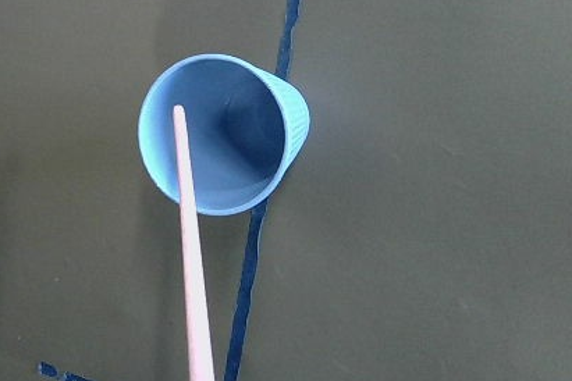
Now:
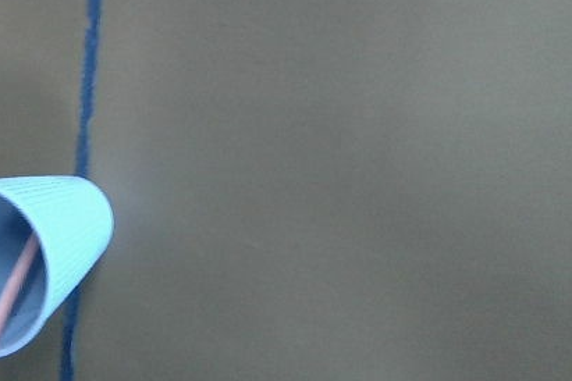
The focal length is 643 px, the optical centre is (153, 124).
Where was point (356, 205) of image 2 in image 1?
[564, 115]
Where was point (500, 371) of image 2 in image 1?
out of view
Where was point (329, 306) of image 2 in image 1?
[524, 212]
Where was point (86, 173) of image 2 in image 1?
[287, 75]
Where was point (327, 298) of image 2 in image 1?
[523, 204]
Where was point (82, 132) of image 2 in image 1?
[286, 38]
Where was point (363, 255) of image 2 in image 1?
[566, 164]
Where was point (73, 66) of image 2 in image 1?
out of view
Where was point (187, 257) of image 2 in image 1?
[381, 159]
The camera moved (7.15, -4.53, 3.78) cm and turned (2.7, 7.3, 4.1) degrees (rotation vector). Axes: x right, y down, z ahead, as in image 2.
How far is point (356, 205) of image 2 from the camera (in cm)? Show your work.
In image 1: (564, 115)
Lens distortion: small
Corrected for the turn = (564, 115) rotated by (-2.7, -7.3, -4.1) degrees = (456, 120)
Disparity in x = 456 − 356 = 100 px
Pixels from centre = 456 − 153 = 303 px
Depth = (focal length × move right − pixels from centre × move ahead) ÷ disparity = (643 × 7.15 − 303 × 3.78) ÷ 100 = (4597.45 − 1145.34) ÷ 100 = 3452.11 ÷ 100 = 34.5 cm
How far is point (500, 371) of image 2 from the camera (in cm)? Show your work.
In image 1: out of view, so can't triangulate
Depth ≈ 32.9 cm
